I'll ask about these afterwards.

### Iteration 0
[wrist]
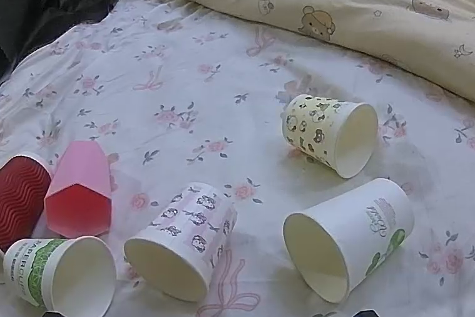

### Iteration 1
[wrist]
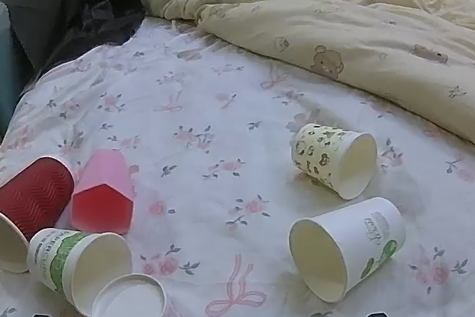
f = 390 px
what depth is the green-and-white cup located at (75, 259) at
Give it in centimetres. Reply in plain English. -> Approximately 28.4 centimetres.
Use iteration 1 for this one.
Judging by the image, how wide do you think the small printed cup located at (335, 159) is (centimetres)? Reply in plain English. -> Looks like 6.0 centimetres.
